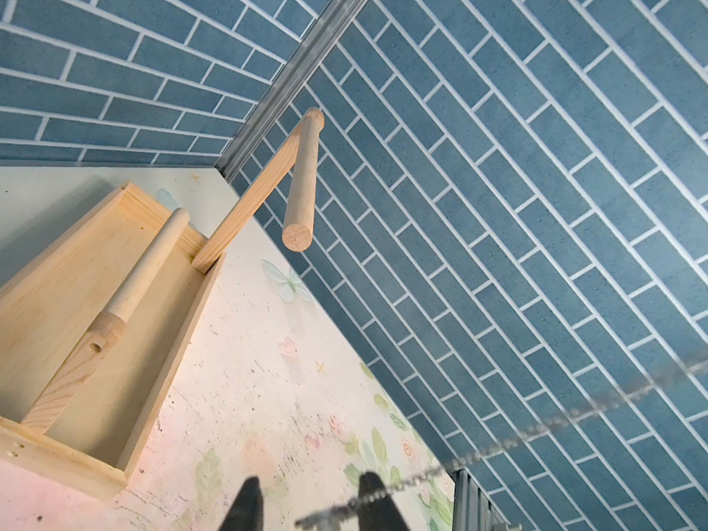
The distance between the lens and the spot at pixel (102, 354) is 183 millimeters.
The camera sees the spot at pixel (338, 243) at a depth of 699 millimeters.
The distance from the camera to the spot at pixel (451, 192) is 613 millimeters.
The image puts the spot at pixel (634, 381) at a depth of 600 millimeters.
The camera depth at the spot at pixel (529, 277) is 608 millimeters.
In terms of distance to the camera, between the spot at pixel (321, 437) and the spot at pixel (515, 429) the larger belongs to the spot at pixel (515, 429).
